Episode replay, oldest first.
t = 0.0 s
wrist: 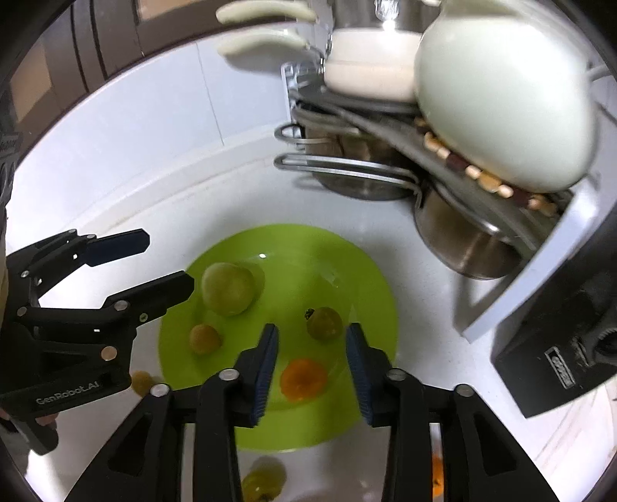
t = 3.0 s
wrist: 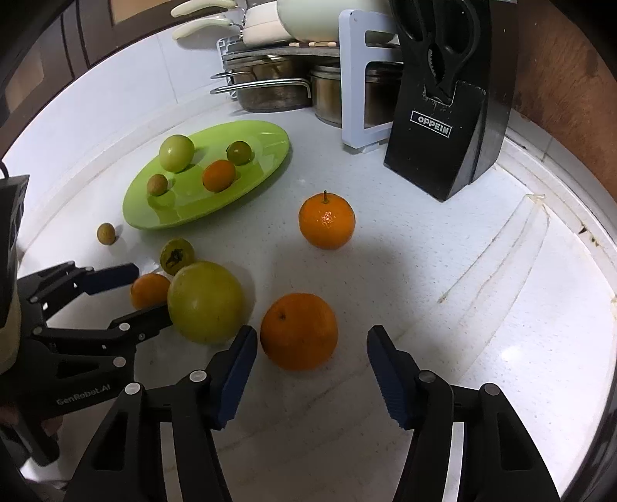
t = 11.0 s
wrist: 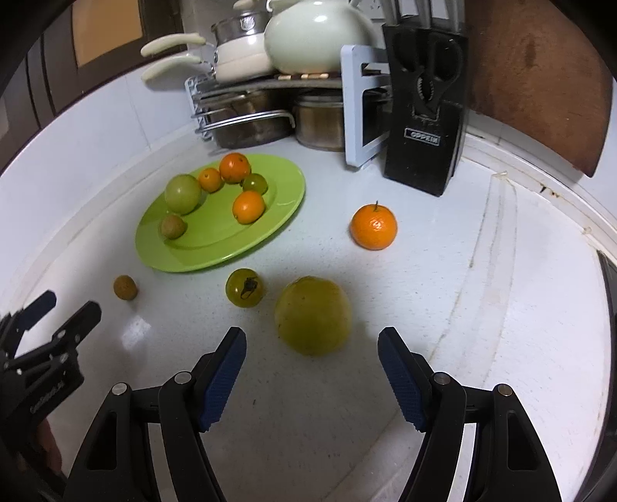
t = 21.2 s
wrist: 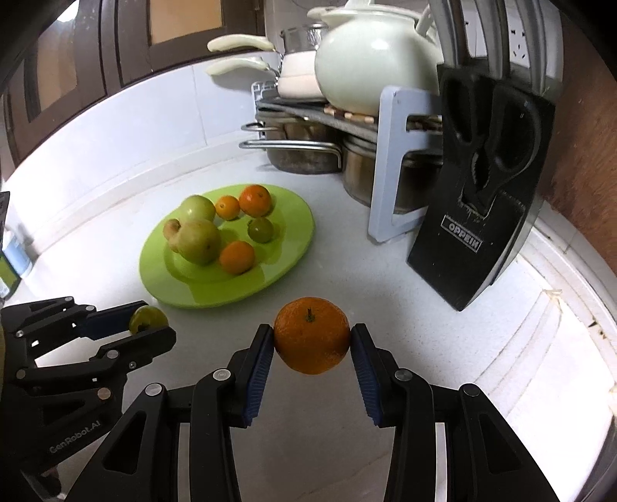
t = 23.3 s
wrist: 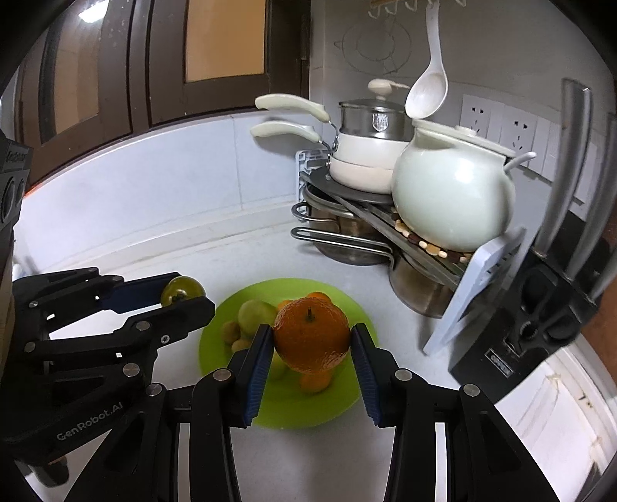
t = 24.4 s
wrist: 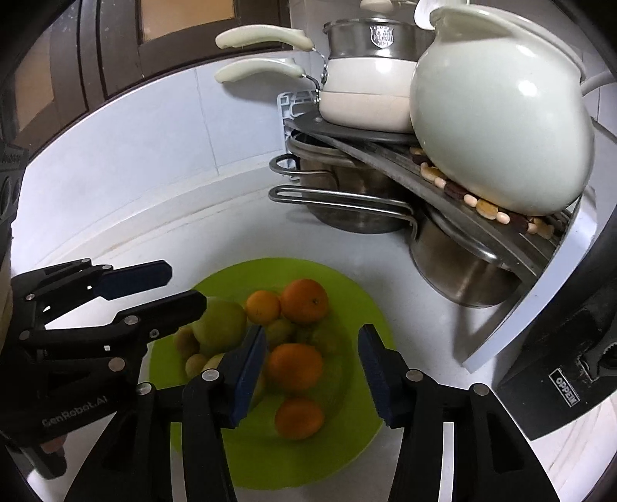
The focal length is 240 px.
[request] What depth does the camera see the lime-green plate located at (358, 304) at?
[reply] 21.3 cm.
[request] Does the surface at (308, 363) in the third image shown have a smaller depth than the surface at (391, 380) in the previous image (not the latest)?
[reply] No.
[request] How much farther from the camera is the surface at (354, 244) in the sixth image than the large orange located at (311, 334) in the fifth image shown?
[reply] 19.3 cm.
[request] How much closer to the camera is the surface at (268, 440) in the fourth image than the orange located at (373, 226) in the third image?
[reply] 5.8 cm.
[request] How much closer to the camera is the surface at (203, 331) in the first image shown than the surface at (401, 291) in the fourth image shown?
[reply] 3.6 cm.
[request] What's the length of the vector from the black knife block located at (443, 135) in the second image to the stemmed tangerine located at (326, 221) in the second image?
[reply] 13.3 cm.
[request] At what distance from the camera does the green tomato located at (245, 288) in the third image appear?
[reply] 16.8 cm.
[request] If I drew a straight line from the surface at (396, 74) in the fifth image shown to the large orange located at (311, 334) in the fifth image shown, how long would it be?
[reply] 45.7 cm.
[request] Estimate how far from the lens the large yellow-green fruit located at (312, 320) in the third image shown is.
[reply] 12.6 cm.
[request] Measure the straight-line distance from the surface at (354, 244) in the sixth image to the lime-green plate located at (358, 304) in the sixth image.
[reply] 10.7 cm.
